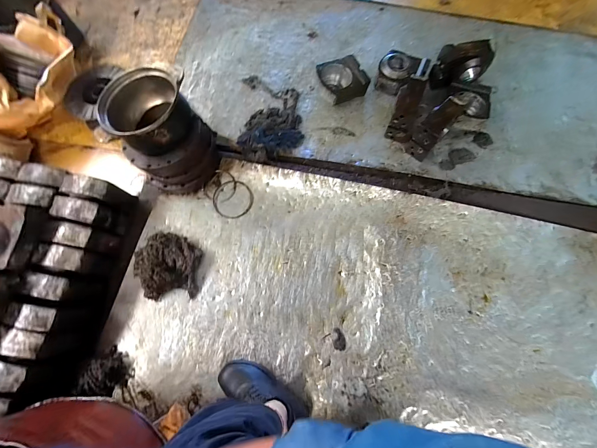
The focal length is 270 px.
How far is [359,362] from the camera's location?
0.744 meters

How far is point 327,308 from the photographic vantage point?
0.804 metres

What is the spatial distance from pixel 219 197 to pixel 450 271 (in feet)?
2.450

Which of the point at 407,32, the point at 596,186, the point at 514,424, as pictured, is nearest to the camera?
the point at 514,424

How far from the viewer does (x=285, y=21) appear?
119.6 centimetres

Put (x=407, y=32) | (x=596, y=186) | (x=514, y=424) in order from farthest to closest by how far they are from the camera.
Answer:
(x=407, y=32) > (x=596, y=186) > (x=514, y=424)

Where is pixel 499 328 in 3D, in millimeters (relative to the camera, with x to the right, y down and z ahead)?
(554, 287, 746)

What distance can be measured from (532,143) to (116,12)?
71.08 inches

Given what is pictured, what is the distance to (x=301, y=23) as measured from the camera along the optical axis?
1192mm

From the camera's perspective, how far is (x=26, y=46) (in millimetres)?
950

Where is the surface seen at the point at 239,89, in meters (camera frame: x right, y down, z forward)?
(-0.229, -0.521, 1.052)

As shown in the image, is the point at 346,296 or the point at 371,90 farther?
the point at 371,90

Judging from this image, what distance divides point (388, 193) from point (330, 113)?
38.4 centimetres

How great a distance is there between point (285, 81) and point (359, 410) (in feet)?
3.735

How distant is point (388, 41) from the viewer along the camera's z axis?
1.130 m

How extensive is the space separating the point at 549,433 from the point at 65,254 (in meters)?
1.344

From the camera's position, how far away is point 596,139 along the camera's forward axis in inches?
31.87

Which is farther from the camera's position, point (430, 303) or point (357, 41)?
point (357, 41)

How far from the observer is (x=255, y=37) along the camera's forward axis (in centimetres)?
116.9

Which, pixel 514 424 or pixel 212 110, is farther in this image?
pixel 212 110

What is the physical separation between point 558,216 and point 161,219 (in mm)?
1201

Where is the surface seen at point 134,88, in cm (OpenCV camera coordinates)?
(-46.8, -38.7, 77.5)

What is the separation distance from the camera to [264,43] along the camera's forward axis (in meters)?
1.161
